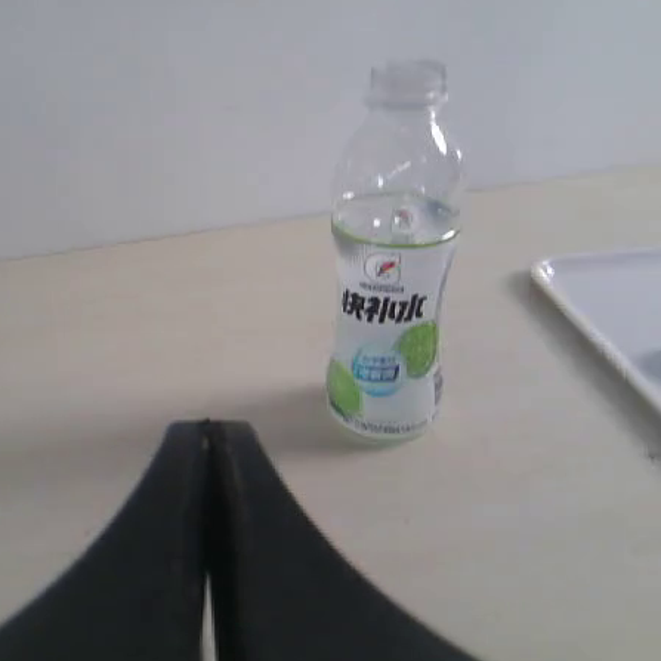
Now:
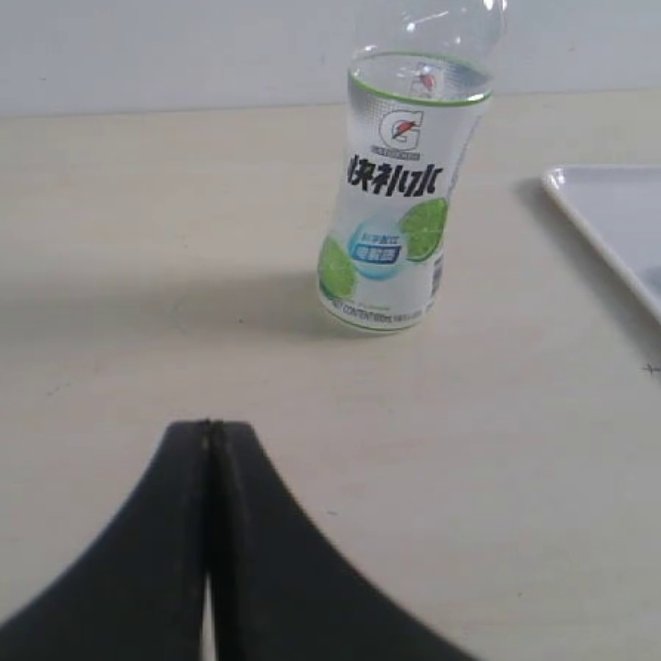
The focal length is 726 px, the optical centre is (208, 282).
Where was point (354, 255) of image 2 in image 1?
[357, 375]
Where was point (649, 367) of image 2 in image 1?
[649, 455]
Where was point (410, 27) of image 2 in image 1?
[379, 183]
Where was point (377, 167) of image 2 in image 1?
[367, 300]
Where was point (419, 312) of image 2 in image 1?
[425, 422]
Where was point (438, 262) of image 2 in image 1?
[437, 373]
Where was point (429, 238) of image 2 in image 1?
[424, 356]
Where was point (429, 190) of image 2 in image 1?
[417, 315]
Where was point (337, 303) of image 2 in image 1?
[348, 419]
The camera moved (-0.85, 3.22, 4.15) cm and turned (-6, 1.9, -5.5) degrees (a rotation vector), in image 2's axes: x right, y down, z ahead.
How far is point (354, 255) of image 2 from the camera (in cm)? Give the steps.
In image 1: (357, 375)
Lens distortion: small
Without the rotation = (357, 375) rotated by (6, -1.9, 5.5) degrees = (325, 311)
Disparity in y = 311 - 255 = 56 px
Pixels from centre = 311 - 282 = 29 px
Depth = (focal length * move down - pixels from centre * move ahead) / disparity = (726 * 3.22 - 29 * 4.15) / 56 = (2337.72 - 120.35) / 56 = 2217.37 / 56 = 39.6 cm
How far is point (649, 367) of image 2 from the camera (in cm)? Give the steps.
In image 1: (649, 455)
Lens distortion: small
Without the rotation = (649, 455) rotated by (6, -1.9, 5.5) degrees = (594, 412)
Disparity in x = 594 - 649 = -55 px
Pixels from centre = 594 - 208 = 386 px
Depth = (focal length * move right - pixels from centre * move ahead) / disparity = (726 * (-0.85) - 386 * 4.15) / (-55) = (-617.1 - 1601.9) / (-55) = -2219 / (-55) = 40.3 cm
